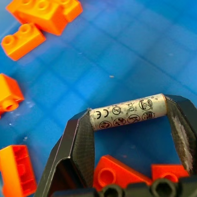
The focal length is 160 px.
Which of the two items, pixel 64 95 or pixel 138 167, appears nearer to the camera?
pixel 138 167

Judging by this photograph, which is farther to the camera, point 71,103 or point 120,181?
point 71,103

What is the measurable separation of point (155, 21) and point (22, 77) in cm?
12.1

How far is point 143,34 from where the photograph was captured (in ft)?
0.430

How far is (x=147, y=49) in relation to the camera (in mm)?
126

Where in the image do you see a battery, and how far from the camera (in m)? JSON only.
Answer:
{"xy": [127, 111], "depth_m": 0.097}

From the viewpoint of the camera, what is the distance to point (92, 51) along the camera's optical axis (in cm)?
13.7

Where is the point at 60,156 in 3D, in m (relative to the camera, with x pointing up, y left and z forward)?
(-0.023, 0.015, 0.065)

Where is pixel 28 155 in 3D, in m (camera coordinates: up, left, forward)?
(-0.041, 0.049, 0.116)

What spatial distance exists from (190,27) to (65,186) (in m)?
0.140

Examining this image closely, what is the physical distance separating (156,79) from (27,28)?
0.118 metres

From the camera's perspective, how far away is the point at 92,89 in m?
0.125

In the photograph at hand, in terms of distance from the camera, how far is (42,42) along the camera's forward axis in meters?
0.148

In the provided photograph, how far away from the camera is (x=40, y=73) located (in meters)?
0.139

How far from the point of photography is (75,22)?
148 millimetres

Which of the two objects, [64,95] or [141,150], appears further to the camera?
[64,95]

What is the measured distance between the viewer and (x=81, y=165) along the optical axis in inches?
2.77

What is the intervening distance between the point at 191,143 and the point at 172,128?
21 millimetres
